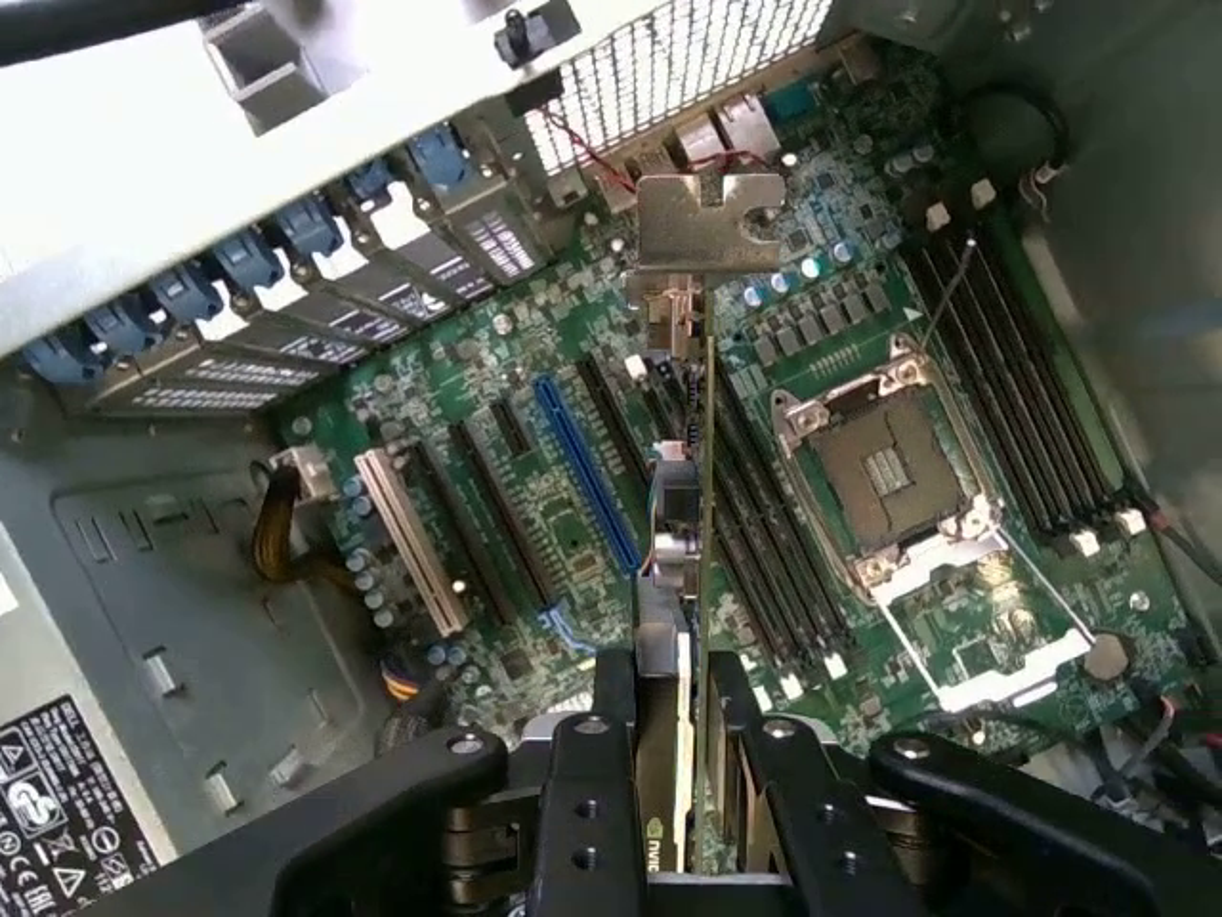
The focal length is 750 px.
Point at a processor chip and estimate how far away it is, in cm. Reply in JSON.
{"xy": [892, 478], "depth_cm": 32.0}
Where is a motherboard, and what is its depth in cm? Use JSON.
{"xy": [898, 428], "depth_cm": 31.8}
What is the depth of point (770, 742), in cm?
10.5
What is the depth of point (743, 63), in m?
0.267
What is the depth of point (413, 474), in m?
0.329
